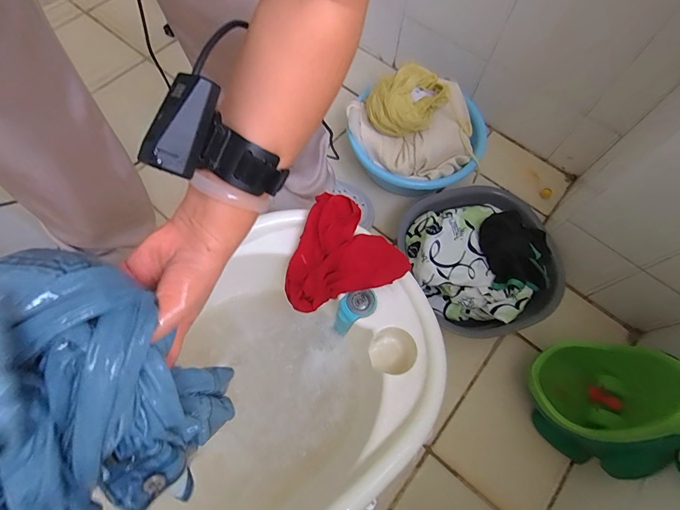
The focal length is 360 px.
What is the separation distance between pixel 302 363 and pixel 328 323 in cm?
8.5

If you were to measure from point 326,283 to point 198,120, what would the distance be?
0.351m

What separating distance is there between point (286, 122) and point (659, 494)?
3.300 feet

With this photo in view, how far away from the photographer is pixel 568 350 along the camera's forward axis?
2.201 ft

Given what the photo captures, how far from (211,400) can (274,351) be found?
28.1 cm

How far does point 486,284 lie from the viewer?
648mm

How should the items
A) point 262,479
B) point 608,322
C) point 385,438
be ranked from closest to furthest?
point 385,438 → point 262,479 → point 608,322

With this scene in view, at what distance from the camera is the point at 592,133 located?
2.703 ft

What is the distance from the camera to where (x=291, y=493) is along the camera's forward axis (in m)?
0.565

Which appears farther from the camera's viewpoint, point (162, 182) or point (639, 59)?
point (162, 182)

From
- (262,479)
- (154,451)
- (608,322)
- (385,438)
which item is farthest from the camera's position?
(608,322)

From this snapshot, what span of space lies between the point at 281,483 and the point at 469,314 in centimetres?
45.6

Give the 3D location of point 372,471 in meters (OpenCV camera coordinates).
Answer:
(0.046, 0.306, 0.507)

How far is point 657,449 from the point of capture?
492mm

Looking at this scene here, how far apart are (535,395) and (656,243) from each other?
432 mm

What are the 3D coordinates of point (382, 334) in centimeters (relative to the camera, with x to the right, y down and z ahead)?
(6.8, 12.7, 57.4)

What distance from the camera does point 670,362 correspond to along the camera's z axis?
51.2cm

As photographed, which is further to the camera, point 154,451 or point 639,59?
point 639,59

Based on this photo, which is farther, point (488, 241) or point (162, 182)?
point (162, 182)

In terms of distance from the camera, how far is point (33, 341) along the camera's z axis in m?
0.218

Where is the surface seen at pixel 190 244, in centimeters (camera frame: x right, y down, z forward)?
(-11.7, -0.8, 28.1)

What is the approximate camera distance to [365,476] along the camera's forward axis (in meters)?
0.511

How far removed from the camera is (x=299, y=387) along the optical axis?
63.2cm
